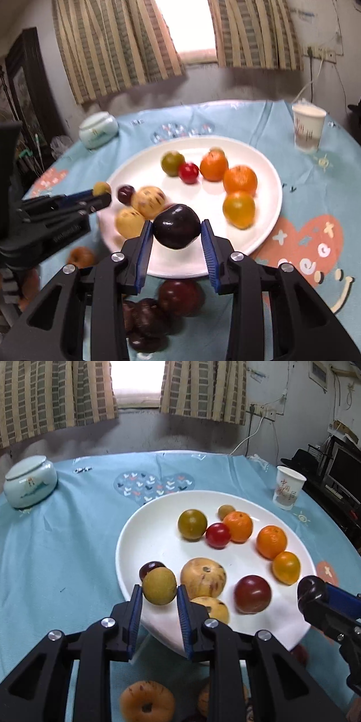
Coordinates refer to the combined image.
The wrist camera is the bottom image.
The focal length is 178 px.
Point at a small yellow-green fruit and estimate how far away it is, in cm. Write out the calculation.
Location: (158, 584)
Edges: (157, 567), (162, 605)
Size in the image = √((162 - 157)² + (605 - 567)²) = 38 px
Physical size ≈ 2.6 cm
Depth = focal length · physical size / size in the image = 178 · 2.6 / 38 = 12.2 cm
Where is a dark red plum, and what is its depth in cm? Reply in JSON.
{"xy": [252, 593], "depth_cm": 14.3}
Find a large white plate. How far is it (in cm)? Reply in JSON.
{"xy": [147, 534], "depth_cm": 22.6}
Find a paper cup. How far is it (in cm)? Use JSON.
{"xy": [289, 488], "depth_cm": 28.0}
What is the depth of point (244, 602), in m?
0.147
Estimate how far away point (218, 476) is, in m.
0.390
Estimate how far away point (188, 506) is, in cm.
26.9
